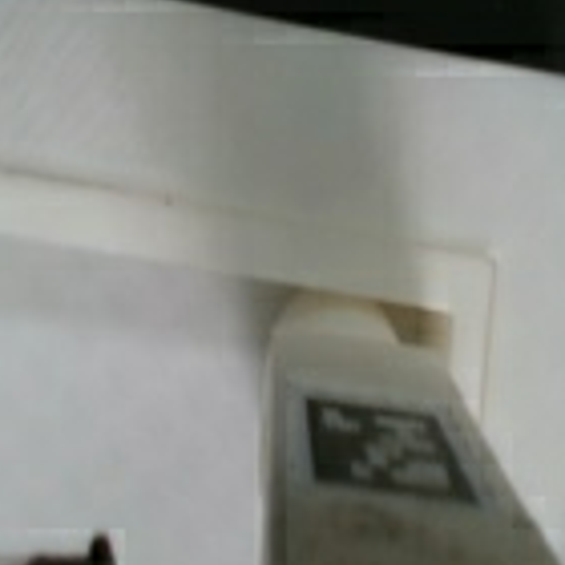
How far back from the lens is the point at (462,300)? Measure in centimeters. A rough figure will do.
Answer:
around 12cm
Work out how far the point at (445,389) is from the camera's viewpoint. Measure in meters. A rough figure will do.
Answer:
around 0.10m
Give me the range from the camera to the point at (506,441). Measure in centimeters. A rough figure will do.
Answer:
around 12cm
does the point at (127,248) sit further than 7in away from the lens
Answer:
no
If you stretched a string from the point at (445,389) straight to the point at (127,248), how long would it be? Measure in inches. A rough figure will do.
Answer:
around 2in
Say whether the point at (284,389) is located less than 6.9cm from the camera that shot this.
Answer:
no
